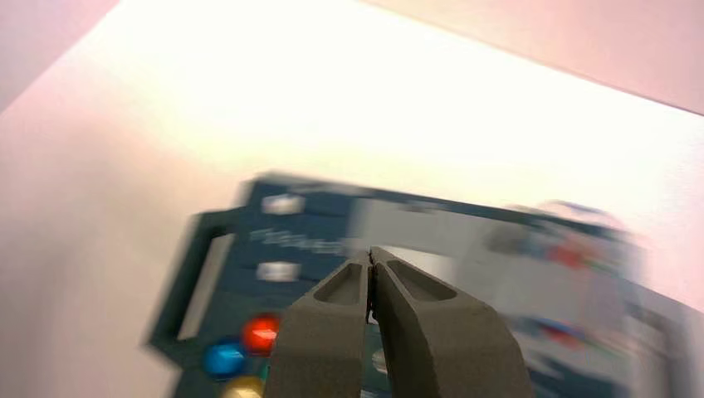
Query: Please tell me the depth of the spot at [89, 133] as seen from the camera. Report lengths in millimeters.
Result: 490 millimetres
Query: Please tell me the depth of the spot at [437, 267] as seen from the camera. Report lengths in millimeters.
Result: 276 millimetres
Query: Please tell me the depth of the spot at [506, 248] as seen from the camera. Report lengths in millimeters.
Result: 275 millimetres
